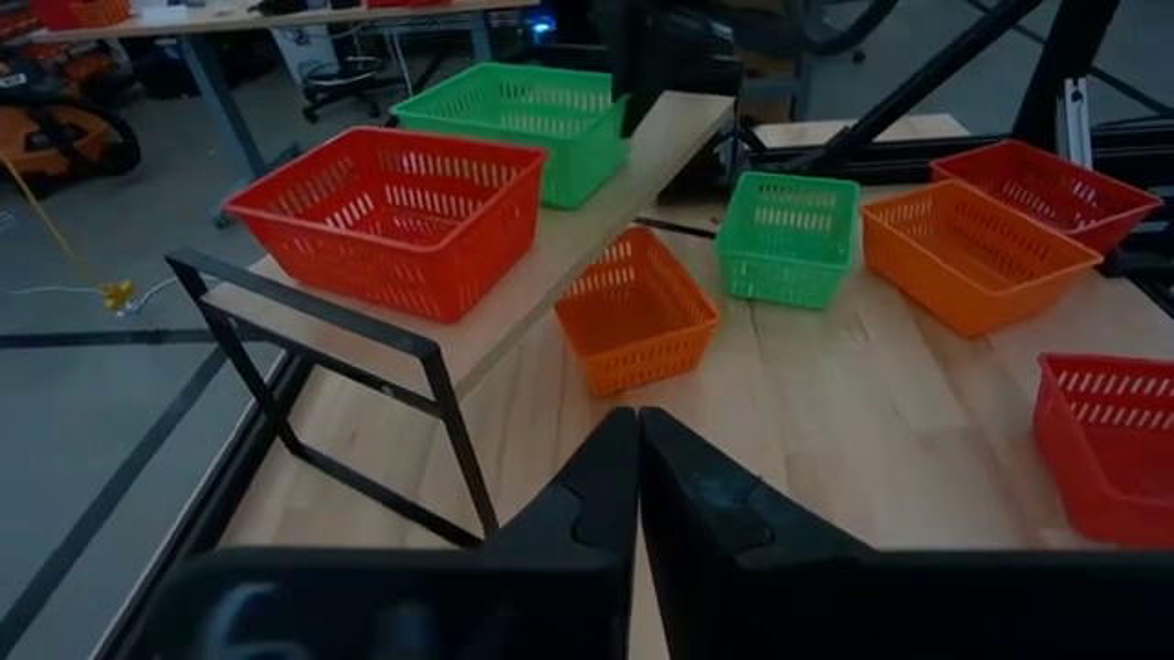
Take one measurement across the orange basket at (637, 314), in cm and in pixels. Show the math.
Real span ~ 11.3 cm
Edges: (581, 359), (688, 277)
Span in the image = sqrt((688 - 581)**2 + (359 - 277)**2) = 135 px
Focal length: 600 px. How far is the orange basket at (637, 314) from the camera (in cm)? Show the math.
Distance = focal length * real span / span in the image = 600 * 11.3 / 135 = 50.2 cm
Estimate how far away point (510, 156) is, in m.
0.350
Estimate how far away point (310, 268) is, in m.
0.330
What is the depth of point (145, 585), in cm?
35.7
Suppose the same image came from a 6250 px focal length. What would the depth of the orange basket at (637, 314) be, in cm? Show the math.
Distance = focal length * real span / span in the image = 6250 * 11.3 / 135 = 523.1 cm
